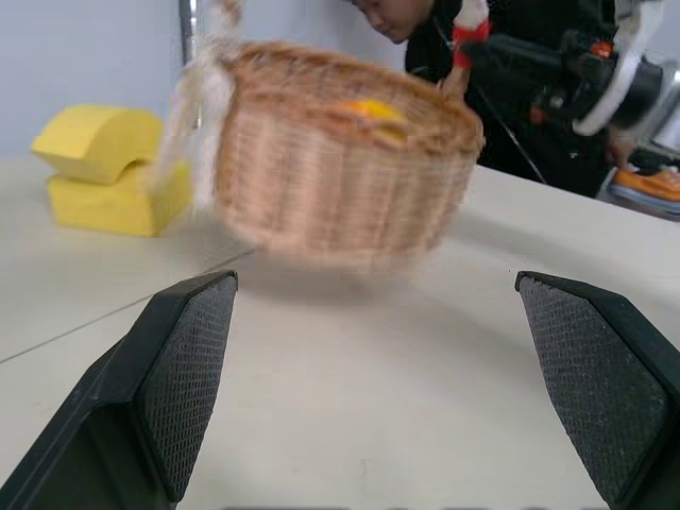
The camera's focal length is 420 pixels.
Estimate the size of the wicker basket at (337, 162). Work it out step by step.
Actual span ≈ 16.7 cm
Edge pixels: (218, 139), (466, 187)
Span in pixels = √((466 - 218)² + (187 - 139)²) = 253 px
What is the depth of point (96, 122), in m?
0.381
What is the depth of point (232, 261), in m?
0.374
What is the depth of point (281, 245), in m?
0.265
